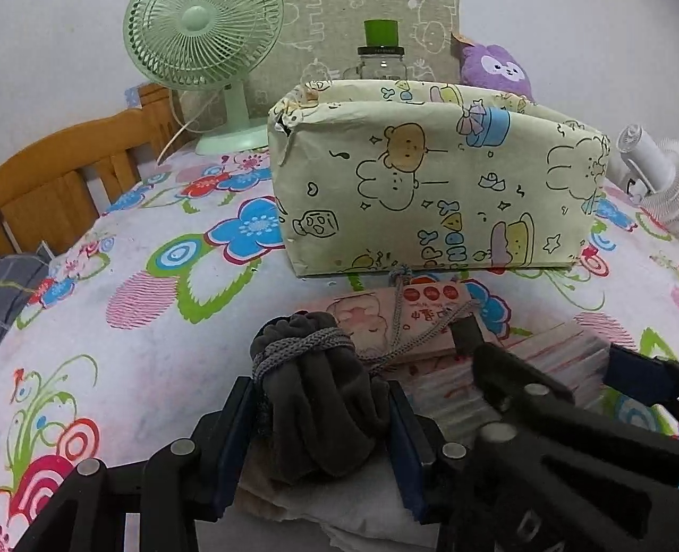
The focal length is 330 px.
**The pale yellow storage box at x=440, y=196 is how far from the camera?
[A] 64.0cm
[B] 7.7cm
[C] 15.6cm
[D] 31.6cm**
C

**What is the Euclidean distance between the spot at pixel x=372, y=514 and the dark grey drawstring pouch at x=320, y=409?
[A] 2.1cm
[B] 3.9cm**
B

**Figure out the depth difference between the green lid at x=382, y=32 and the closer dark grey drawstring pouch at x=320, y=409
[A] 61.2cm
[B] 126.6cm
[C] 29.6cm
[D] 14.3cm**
C

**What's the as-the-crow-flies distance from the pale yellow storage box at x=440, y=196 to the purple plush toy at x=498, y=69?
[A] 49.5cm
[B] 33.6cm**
A

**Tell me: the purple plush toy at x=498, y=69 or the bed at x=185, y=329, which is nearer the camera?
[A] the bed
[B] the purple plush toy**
A

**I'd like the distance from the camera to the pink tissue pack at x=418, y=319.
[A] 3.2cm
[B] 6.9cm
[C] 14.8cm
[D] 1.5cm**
C

